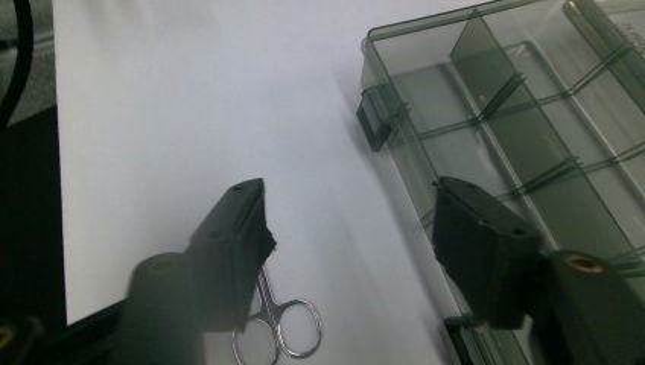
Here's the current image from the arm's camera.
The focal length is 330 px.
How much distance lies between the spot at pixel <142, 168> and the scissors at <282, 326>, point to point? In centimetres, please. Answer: 11.7 cm
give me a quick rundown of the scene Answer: Two dark gripper fingers reach in over a plain white surface. A pair of metal scissors lies near the left finger, and a see-through grey plastic box with divided compartments sits on the right. The left edge of the view is dark, with a bit of black cable in the top corner.
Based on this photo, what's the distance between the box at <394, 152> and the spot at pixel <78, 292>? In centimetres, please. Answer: 17.5 cm
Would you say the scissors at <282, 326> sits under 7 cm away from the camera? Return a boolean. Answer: false
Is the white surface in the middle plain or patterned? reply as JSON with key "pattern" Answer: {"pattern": "plain"}
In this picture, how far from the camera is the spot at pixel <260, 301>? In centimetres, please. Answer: 16.1 cm
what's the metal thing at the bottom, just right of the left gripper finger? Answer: a pair of scissors
